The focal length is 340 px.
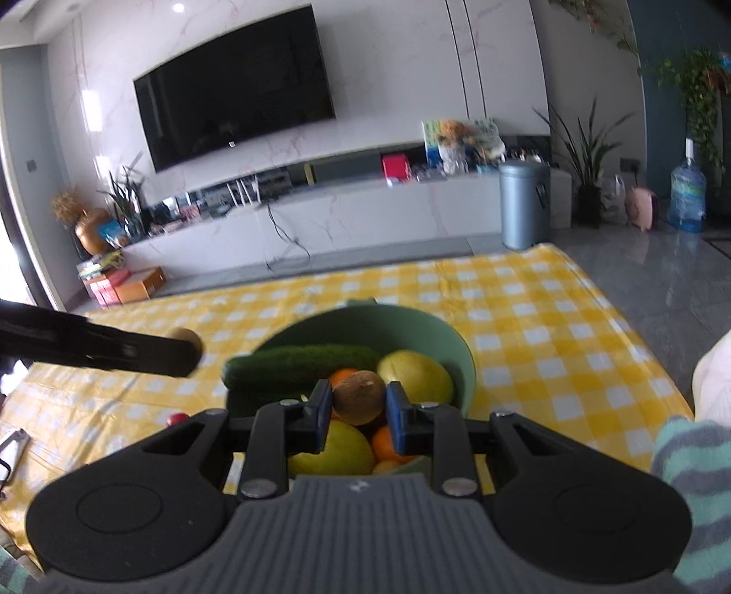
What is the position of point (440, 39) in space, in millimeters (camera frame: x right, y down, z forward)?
(427, -1428, 1369)

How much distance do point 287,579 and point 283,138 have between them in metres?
2.04

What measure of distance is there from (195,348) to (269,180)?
76.81 inches

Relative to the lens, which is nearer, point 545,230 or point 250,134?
point 545,230

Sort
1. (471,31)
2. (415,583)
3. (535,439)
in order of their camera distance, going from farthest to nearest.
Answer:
(471,31), (535,439), (415,583)

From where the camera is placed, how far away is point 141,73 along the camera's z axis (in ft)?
4.92

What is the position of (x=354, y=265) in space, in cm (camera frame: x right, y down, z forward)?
(-2.6, -20.2, 162.9)

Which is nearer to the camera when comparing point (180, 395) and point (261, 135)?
point (180, 395)

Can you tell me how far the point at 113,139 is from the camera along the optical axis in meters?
1.75

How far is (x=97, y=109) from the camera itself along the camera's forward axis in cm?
162.3

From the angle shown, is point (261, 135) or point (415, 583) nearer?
point (415, 583)

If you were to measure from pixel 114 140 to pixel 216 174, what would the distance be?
94.0 centimetres

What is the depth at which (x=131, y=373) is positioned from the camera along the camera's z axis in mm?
447

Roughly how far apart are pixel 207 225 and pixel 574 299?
1.88m

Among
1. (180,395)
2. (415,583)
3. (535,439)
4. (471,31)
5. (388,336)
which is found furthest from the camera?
(471,31)

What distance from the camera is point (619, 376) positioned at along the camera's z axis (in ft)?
0.90

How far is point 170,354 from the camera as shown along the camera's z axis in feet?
0.44

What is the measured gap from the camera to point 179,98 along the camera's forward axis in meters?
1.54

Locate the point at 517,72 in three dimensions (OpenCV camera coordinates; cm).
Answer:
(86.1, -129.3, 140.2)

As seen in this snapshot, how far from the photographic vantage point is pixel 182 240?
1.86m

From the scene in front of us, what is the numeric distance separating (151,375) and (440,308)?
0.43 metres

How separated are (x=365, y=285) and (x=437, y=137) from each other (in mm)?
1459

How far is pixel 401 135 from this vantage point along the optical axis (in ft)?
5.56
